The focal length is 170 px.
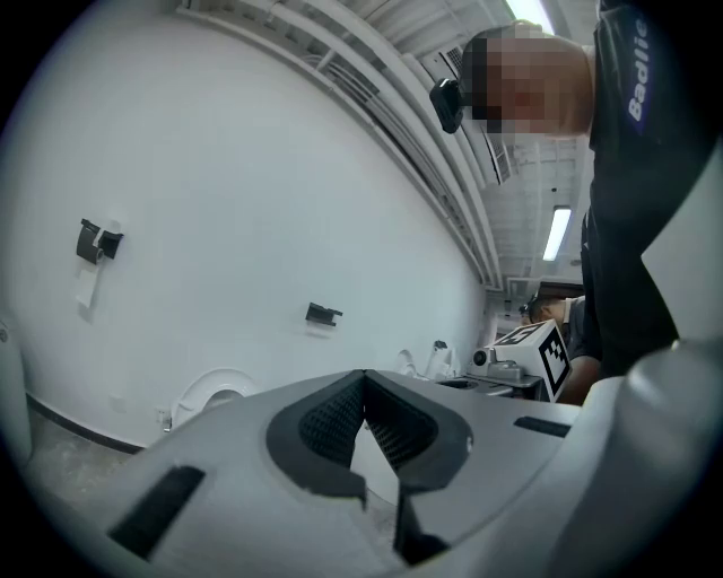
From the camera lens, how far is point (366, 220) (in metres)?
1.120

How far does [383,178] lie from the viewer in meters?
1.214

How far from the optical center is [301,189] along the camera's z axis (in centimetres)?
81.1

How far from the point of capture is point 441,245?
1.886m

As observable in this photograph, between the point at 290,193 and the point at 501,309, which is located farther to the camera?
the point at 501,309

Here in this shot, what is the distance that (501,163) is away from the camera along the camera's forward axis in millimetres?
1038

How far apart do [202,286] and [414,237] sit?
5.085ft

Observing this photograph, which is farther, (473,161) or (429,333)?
(429,333)

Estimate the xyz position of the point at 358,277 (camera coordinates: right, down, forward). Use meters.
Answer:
(-0.024, -0.068, 1.100)

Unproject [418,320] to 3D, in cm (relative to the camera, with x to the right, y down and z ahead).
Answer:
(55.2, 32.1, 161.8)

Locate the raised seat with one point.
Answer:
(212, 395)

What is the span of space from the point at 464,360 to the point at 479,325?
1134mm

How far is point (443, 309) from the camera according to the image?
200.8 cm

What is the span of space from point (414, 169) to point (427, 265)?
930 mm

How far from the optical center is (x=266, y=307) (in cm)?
74.4

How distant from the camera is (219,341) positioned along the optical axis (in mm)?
609

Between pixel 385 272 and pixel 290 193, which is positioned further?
pixel 385 272

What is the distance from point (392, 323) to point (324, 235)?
854 mm
